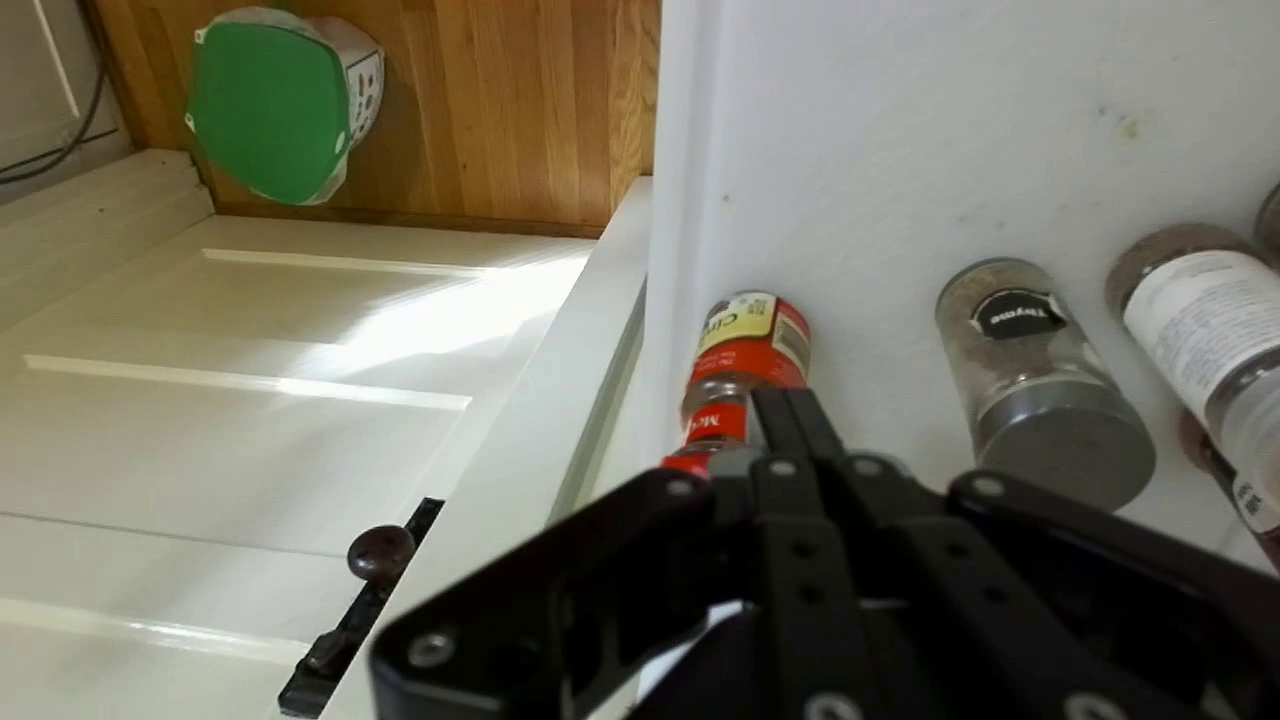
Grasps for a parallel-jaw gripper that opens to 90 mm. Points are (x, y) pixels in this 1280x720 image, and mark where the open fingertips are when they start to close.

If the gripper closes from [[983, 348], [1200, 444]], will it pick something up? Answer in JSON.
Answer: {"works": false, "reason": "blocked"}

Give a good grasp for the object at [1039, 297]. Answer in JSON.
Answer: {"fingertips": [[1022, 482], [1096, 277]]}

